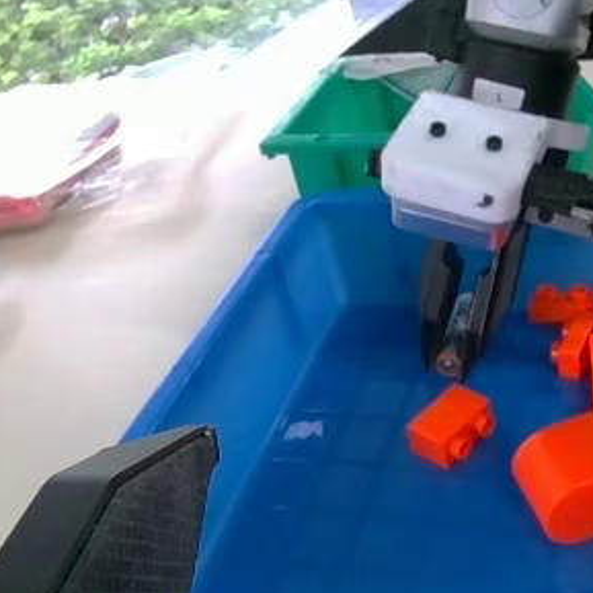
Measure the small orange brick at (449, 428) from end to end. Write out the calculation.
Real size ≈ 3.3 cm
Edges: (422, 456), (483, 395)
Apparent size = √((483 − 422)² + (456 − 395)²) = 86 px
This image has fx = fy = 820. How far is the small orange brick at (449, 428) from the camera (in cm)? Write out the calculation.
Depth = focal length × real size / apparent size = 820 × 3.3 / 86 = 31.5 cm
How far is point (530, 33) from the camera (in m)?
0.27
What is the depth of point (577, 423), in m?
0.28
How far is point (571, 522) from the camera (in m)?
0.27
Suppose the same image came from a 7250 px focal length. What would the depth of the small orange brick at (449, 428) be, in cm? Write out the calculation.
Depth = focal length × real size / apparent size = 7250 × 3.3 / 86 = 278.2 cm
